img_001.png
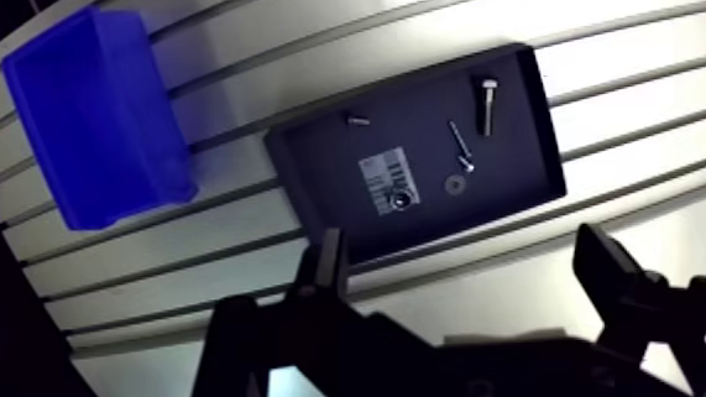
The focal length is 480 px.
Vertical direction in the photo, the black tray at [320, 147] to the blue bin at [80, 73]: up.
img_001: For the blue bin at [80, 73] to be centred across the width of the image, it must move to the right.
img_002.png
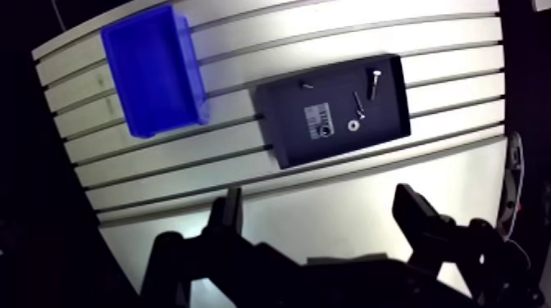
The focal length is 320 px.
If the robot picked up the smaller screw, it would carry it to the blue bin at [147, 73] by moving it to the left in the frame.
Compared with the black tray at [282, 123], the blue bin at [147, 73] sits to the left in the photo.
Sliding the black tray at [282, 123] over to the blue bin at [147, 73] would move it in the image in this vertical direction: up.
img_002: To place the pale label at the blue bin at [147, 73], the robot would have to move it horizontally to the left in the image.
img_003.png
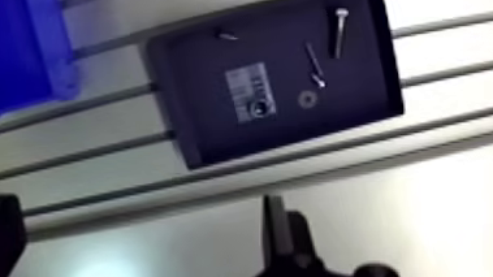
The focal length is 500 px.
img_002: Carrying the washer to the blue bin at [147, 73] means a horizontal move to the left in the frame.
